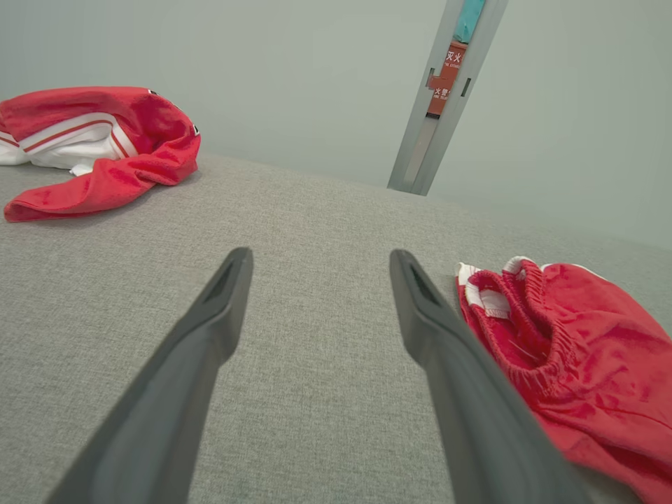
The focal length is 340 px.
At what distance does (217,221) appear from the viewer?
310 millimetres

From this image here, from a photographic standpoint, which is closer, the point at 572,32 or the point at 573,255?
the point at 573,255

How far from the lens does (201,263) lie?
26.3 centimetres

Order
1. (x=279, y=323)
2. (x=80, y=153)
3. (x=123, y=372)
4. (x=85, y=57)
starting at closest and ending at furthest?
(x=123, y=372) → (x=279, y=323) → (x=80, y=153) → (x=85, y=57)

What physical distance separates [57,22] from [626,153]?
1.19m

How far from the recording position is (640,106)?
69.2cm

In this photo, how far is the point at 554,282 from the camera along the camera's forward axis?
27.3 centimetres

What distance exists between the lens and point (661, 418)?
201mm

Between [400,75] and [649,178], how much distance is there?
625 millimetres

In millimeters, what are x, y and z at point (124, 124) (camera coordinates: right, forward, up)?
(-214, 321, 129)

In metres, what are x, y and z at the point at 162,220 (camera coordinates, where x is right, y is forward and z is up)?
(-0.157, 0.296, 0.028)

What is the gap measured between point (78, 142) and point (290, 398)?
33.7cm

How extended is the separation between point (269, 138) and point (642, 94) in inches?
29.75

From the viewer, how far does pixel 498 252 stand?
1.246 ft

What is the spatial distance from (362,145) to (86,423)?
680 mm

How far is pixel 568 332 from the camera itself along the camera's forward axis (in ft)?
0.72

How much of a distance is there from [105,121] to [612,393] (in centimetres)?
47.0

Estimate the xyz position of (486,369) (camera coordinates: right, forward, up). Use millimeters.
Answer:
(29, 69, -23)

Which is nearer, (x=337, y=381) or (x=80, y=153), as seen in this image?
(x=337, y=381)

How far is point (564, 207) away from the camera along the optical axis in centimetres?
83.0

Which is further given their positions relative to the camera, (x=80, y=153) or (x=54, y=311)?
(x=80, y=153)

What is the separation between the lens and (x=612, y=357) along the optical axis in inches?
8.97

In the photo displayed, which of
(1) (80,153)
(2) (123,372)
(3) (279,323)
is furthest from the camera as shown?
(1) (80,153)
